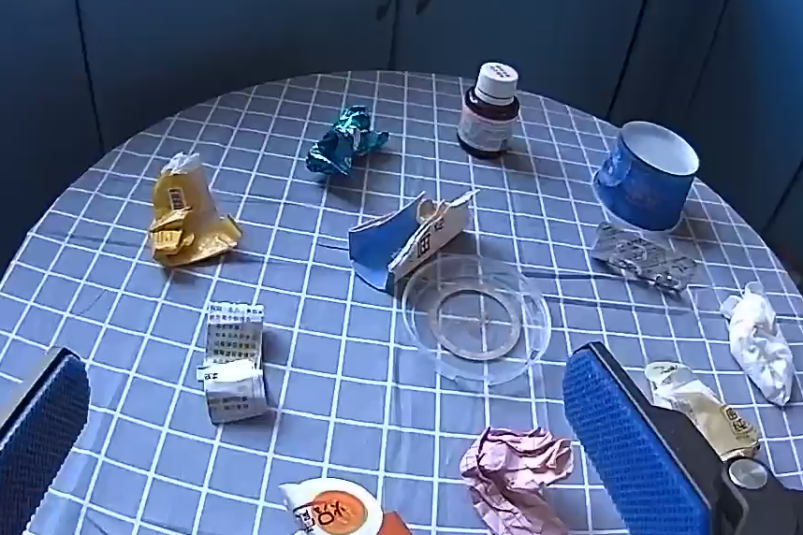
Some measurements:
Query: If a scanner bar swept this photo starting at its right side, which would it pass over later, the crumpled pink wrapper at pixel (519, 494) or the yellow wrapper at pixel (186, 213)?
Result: The yellow wrapper.
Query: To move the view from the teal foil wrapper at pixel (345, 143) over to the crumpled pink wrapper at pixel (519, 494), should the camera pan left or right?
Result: Right.
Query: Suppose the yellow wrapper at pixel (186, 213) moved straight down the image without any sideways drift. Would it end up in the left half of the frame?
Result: Yes.
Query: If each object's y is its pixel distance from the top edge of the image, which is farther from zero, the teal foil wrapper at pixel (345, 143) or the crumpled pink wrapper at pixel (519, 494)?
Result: The crumpled pink wrapper.
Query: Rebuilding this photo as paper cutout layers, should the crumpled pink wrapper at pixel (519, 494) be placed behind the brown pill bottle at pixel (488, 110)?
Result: No.
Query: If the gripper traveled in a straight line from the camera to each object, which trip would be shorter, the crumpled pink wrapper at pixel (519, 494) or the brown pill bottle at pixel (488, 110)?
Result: The crumpled pink wrapper.
